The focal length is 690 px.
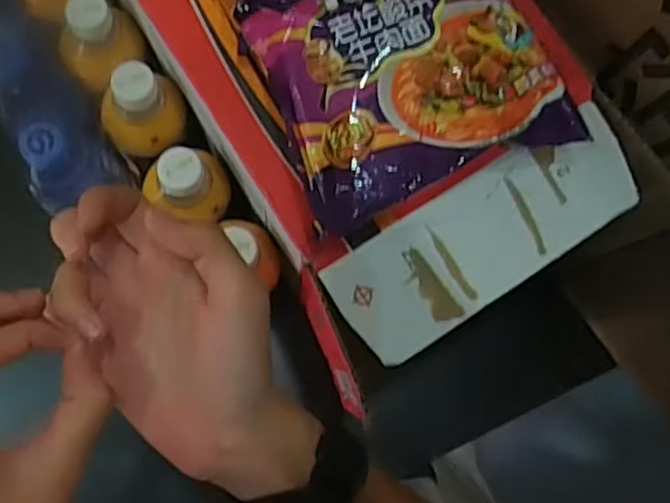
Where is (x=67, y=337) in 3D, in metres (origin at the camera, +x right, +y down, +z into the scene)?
(-0.109, 0.035, 0.275)

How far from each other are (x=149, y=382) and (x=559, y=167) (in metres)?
0.282

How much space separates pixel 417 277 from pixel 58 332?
0.215 meters

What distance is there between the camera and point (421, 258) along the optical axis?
16.36 inches

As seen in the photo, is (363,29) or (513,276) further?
(513,276)

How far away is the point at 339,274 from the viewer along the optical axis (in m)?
0.405

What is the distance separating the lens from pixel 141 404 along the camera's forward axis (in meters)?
0.305

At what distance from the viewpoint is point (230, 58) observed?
417 mm

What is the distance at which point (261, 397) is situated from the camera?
11.38 inches

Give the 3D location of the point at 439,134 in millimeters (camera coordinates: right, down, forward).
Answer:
(56, -64, 376)

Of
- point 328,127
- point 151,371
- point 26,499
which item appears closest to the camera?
point 26,499

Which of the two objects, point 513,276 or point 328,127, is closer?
point 328,127

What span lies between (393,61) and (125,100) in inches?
7.81

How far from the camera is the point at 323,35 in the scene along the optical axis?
0.374 metres

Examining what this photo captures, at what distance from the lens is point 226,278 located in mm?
278

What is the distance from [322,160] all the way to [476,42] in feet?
0.356

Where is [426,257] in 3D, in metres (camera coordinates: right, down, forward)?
(0.054, 0.003, 0.416)

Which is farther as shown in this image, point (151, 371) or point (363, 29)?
point (363, 29)

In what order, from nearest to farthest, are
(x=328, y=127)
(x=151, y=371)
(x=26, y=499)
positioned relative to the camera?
(x=26, y=499), (x=151, y=371), (x=328, y=127)

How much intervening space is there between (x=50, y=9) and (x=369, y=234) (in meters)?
0.313

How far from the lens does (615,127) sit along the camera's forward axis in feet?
1.459

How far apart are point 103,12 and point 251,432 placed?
12.90 inches

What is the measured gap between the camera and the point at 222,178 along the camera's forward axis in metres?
0.486
